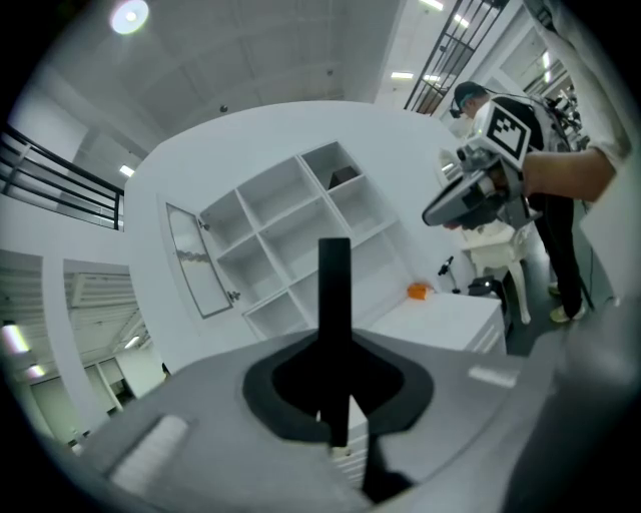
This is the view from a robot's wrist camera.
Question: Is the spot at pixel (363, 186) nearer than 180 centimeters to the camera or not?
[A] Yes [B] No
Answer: A

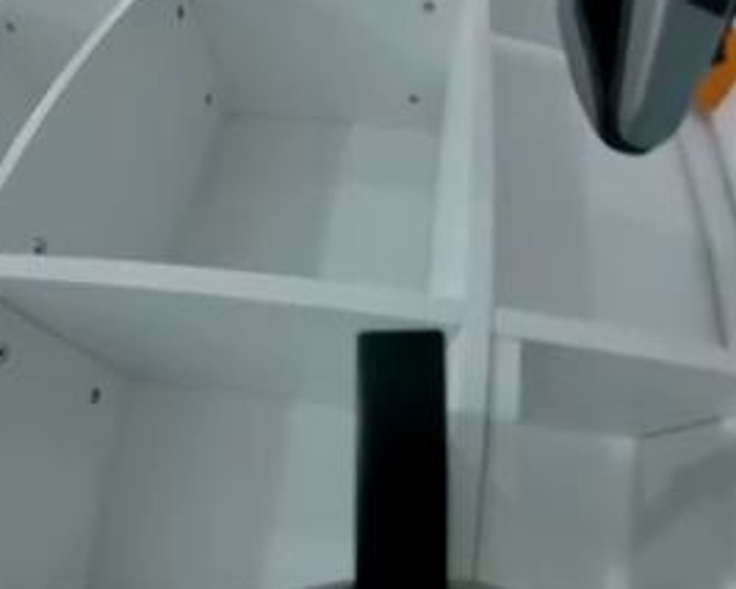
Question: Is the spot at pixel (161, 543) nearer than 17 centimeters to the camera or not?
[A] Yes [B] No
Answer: B

